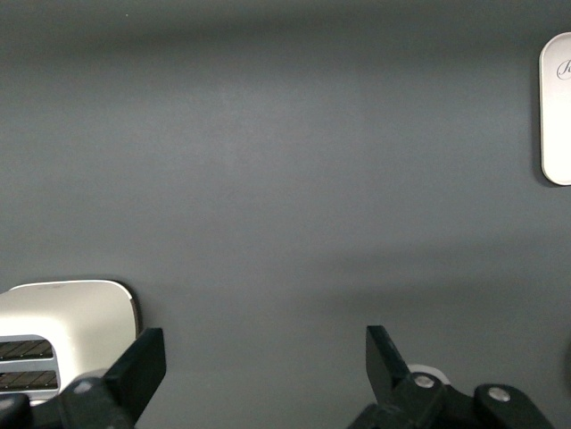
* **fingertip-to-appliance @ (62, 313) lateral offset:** Left: 28 cm
